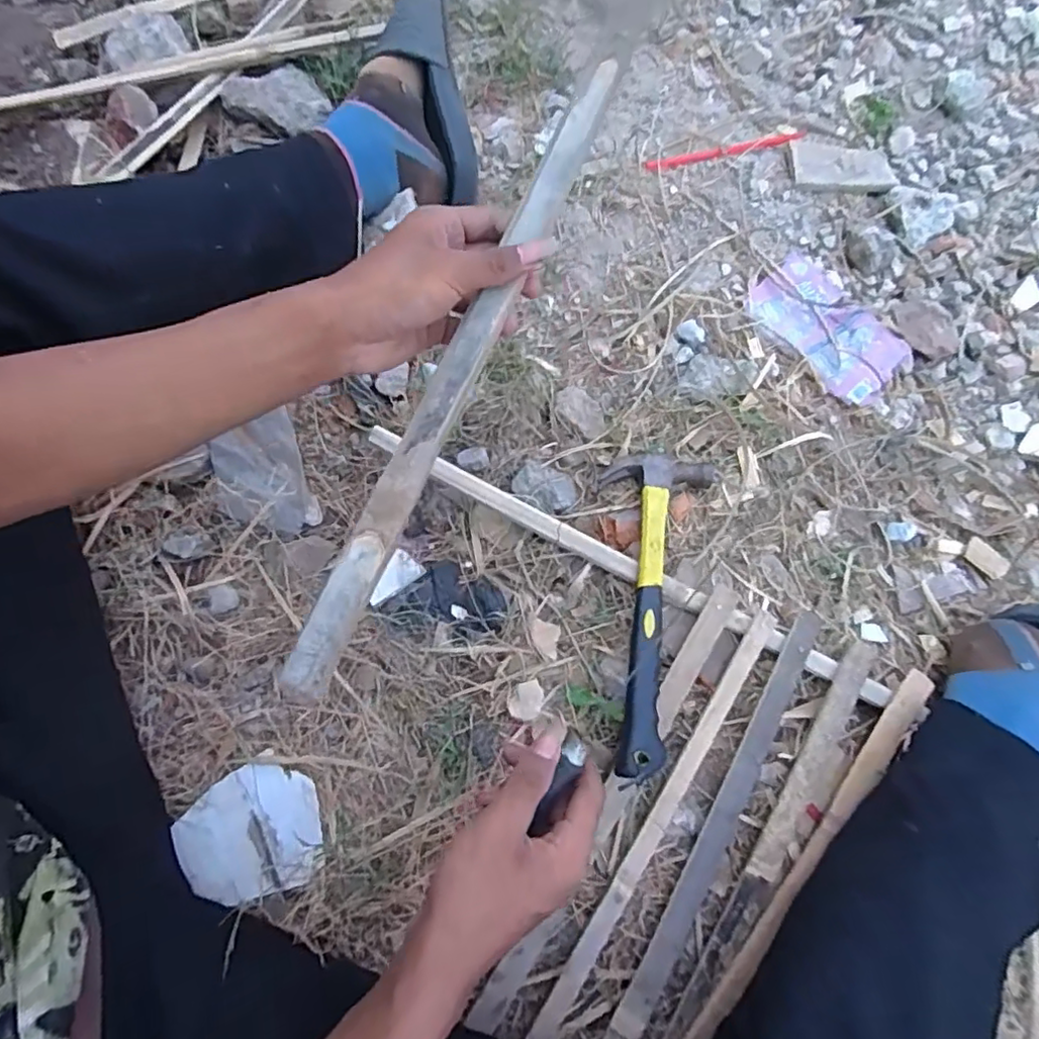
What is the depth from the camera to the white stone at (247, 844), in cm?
44.8
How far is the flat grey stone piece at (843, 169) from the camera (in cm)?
66.0
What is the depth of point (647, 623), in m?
0.46
